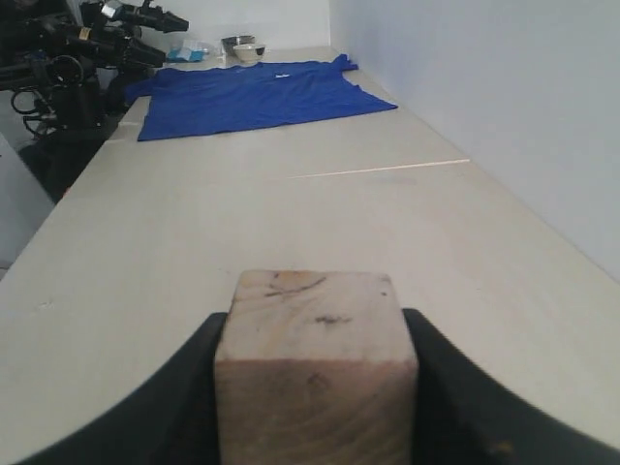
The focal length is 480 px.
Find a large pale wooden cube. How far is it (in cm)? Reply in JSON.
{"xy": [317, 362], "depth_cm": 8.9}
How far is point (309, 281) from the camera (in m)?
0.119
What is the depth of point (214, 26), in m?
1.995
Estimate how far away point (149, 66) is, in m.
1.084
